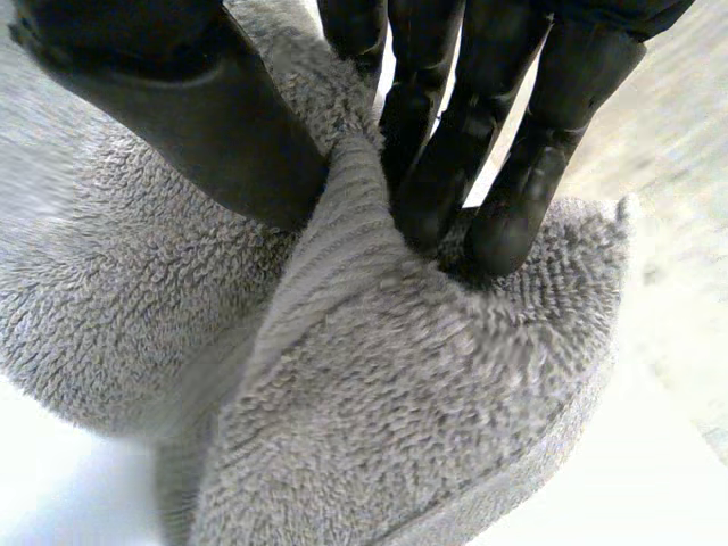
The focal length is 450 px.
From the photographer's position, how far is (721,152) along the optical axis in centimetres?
49.9

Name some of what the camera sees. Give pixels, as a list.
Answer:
- towel (375, 432)

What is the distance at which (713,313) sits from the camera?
0.51 metres

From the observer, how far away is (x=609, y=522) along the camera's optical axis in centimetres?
35.0

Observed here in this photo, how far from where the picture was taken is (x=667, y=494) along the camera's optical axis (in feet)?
1.43

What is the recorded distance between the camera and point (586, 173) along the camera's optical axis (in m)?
0.59

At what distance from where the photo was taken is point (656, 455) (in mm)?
461

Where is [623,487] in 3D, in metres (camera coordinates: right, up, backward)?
(0.236, -0.195, -0.396)

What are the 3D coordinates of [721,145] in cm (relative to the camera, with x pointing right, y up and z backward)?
(40.7, 14.0, -49.9)

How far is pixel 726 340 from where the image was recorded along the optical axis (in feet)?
1.65

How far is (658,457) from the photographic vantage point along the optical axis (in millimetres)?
461
